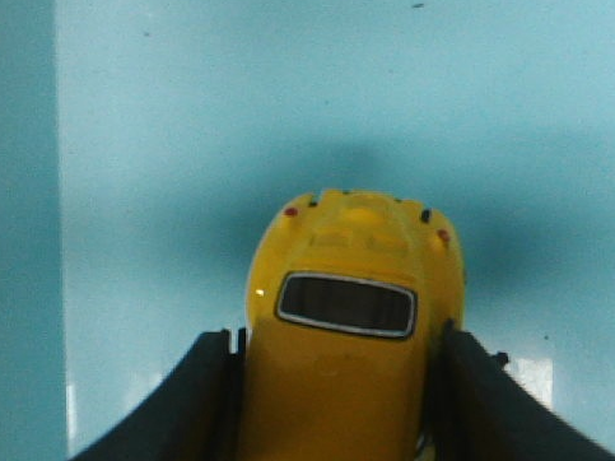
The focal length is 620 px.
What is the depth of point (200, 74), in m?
0.199
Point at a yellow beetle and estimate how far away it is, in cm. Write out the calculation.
Pixel: (355, 284)
Edges: (246, 370), (421, 397)
Span in the image = √((421 - 246)² + (397 - 370)²) = 177 px
Real span ≈ 3.2 cm
Distance = focal length · real span / span in the image = 620 · 3.2 / 177 = 11.2 cm
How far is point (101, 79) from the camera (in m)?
0.201
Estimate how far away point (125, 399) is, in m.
0.202
